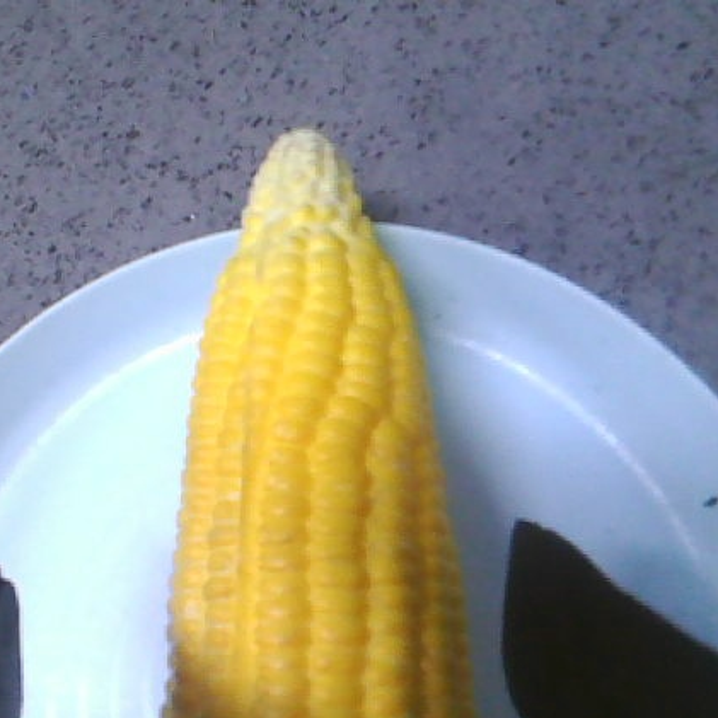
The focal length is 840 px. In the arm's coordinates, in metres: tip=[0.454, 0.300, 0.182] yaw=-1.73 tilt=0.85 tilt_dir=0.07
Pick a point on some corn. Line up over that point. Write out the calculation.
Corn: at (318, 703)
Going straight down, the gripper lands at: (289, 633)
Offset right in the image ≈ 0.004 m
Offset up in the image ≈ -0.011 m
Image right, in the arm's axes = (cos(yaw), sin(yaw)) = (cos(-1.73), sin(-1.73)) = (-0.159, -0.987)
Image up, in the arm's axes = (-sin(yaw), cos(yaw)) = (0.987, -0.159)
Move = offset right × image right + offset up × image up = 0.004 × (-0.159, -0.987) + (-0.011) × (0.987, -0.159) = (-0.011, -0.002) m
Goal = tip + move = (0.454, 0.300) + (-0.011, -0.002) = (0.443, 0.298) m
Distance to move = √((-0.011)² + (-0.002)²) = 0.011 m
Lined up before the move (within 0.02 m)? 0.011 < 0.02, so yes
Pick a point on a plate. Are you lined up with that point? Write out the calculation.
Plate: at (580, 430)
Going straight down, the gripper lands at: (289, 633)
Offset right in the image ≈ 0.051 m
Offset up in the image ≈ 0.043 m
Image right, in the arm's axes = (cos(yaw), sin(yaw)) = (cos(-1.73), sin(-1.73)) = (-0.159, -0.987)
Image up, in the arm's axes = (-sin(yaw), cos(yaw)) = (0.987, -0.159)
Move = offset right × image right + offset up × image up = 0.051 × (-0.159, -0.987) + 0.043 × (0.987, -0.159) = (0.034, -0.057) m
Goal = tip + move = (0.454, 0.300) + (0.034, -0.057) = (0.488, 0.243) m
Distance to move = √(0.034² + (-0.057)²) = 0.066 m
Lined up (within 0.02 m)? 0.066 ≥ 0.02, so no
